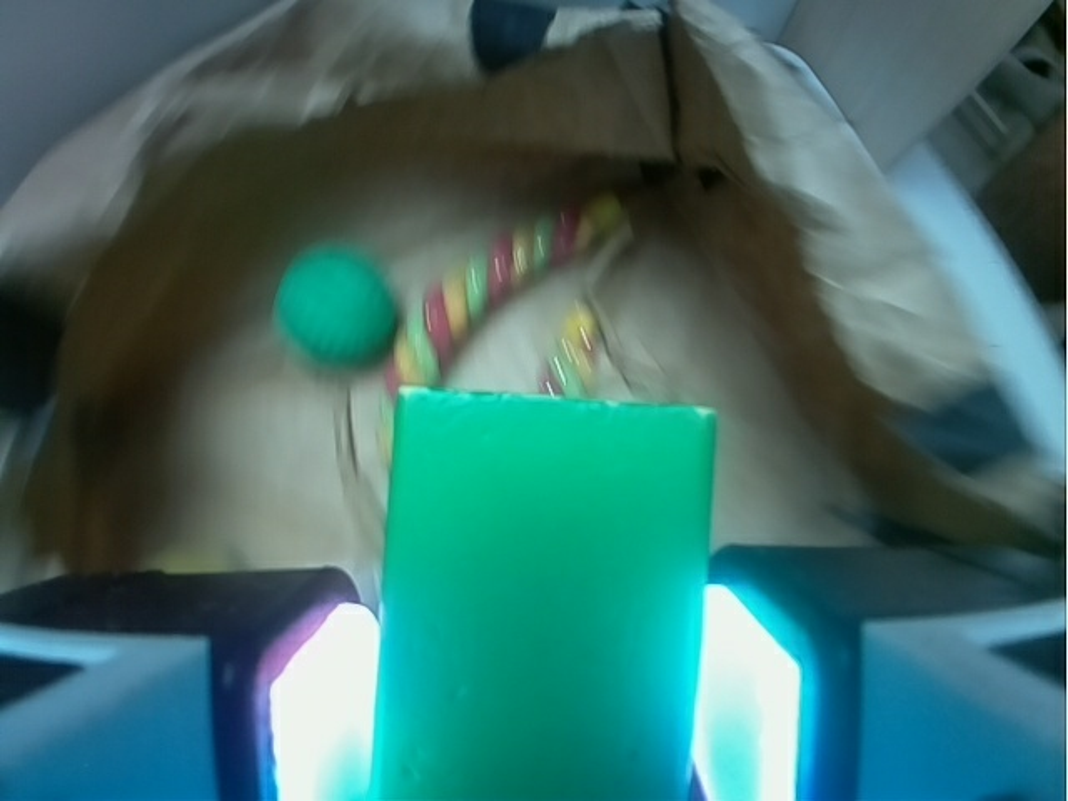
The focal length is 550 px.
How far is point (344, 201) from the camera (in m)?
0.214
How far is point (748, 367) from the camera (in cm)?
20.9
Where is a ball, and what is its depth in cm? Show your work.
Position in the image: (336, 309)
Edge pixels: (276, 307), (396, 307)
Size in the image = 396 - 276 = 120 px
Physical size: about 4.4 cm
Distance = focal length * physical size / size in the image = 550 * 4.4 / 120 = 20.2 cm
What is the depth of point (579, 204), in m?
0.222
